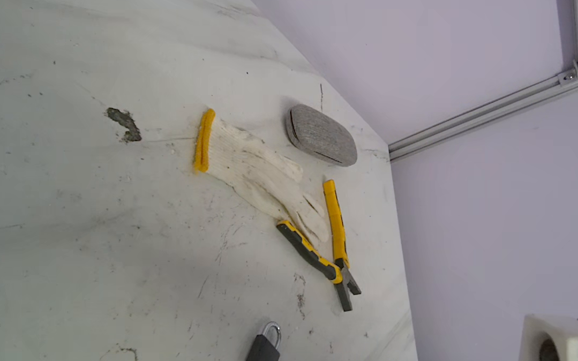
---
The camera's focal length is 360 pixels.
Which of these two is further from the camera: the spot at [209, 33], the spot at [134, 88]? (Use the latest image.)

the spot at [209, 33]

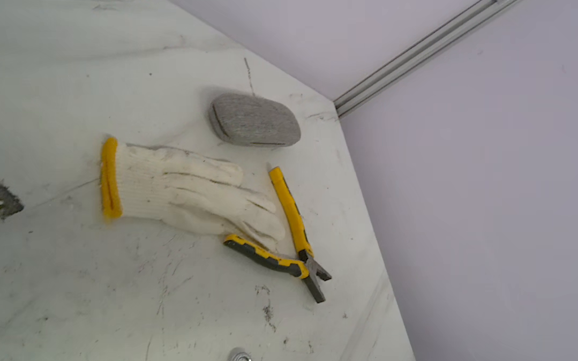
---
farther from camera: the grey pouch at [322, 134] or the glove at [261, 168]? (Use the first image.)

the grey pouch

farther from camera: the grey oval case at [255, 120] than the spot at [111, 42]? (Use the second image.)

yes

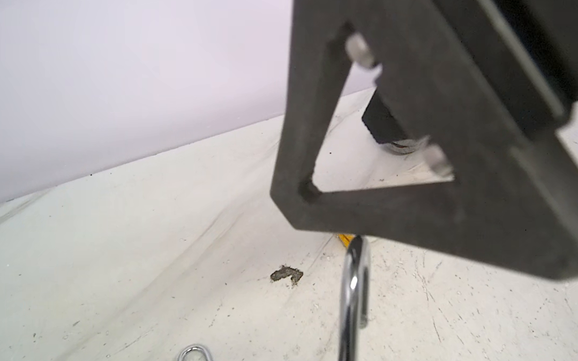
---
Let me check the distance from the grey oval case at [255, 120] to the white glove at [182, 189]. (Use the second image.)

roughly 0.141 metres

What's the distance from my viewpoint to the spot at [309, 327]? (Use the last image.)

roughly 0.306 metres

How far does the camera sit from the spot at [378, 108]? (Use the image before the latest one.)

roughly 0.789 metres

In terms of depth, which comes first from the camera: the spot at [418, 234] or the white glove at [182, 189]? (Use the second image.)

the white glove at [182, 189]

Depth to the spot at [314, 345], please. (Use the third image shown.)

roughly 0.294 metres

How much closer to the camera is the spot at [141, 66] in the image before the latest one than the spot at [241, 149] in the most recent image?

0.125 metres

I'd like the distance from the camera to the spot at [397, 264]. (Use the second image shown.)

roughly 0.726 metres

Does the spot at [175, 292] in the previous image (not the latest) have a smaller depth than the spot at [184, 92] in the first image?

yes

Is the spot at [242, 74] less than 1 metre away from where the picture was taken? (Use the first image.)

yes

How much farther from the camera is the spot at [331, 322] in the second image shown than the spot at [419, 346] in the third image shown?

0.180 metres

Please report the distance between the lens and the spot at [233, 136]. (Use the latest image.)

roughly 0.546 metres

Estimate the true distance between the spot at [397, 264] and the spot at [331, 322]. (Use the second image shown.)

roughly 0.311 metres

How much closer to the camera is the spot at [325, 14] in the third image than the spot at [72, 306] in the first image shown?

0.169 metres

